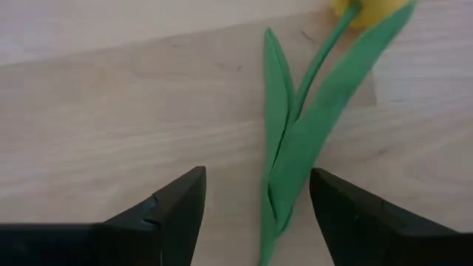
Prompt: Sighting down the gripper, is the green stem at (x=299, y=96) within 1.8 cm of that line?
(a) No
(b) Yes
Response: a

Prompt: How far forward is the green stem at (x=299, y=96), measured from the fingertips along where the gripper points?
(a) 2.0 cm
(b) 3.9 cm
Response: a

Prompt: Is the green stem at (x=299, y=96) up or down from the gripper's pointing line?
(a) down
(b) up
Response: b

